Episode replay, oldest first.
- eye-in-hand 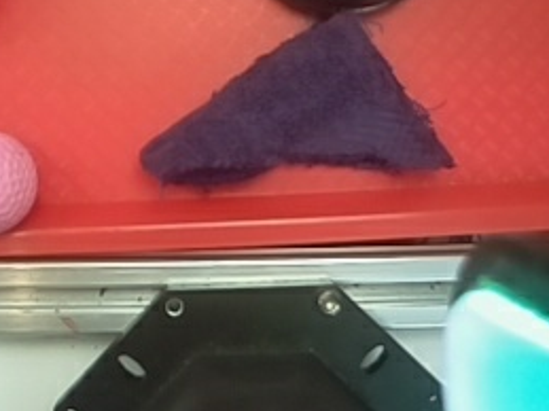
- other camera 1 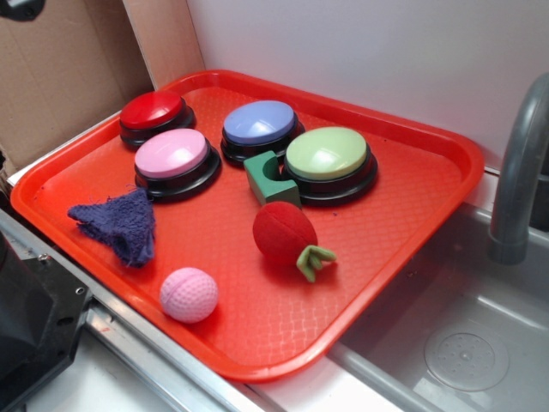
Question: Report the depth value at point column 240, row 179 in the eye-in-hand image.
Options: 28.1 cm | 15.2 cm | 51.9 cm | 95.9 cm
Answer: 28.1 cm

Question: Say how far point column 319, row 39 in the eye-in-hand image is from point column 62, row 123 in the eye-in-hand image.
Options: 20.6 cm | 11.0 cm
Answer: 11.0 cm

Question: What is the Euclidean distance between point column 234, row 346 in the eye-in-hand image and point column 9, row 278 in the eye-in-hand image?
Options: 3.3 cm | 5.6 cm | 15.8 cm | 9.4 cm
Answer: 9.4 cm

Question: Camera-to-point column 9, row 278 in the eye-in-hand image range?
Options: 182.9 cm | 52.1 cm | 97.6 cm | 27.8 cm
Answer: 27.8 cm

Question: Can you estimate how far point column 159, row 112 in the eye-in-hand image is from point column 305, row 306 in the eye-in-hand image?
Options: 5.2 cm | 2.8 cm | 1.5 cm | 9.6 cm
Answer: 9.6 cm

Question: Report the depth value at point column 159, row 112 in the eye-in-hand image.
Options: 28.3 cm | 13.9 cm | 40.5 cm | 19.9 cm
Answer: 28.3 cm

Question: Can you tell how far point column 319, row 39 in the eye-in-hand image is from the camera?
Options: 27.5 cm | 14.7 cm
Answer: 27.5 cm

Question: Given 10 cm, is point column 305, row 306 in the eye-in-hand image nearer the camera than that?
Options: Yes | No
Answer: No

